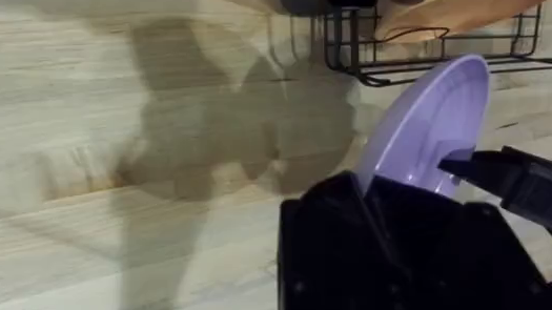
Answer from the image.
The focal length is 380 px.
> Under 20 cm from the camera, the point at x=402, y=86?
No.
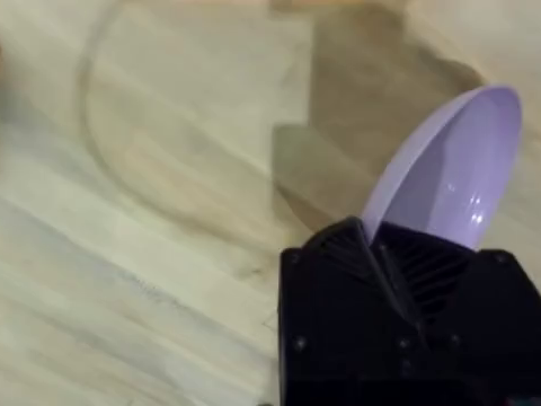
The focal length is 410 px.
> Under 52 cm from the camera, the point at x=83, y=61?
Yes.
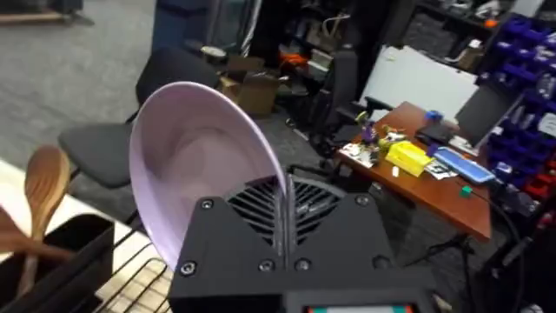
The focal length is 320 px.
> Under 80 cm from the camera, the rack at x=139, y=260?
Yes.
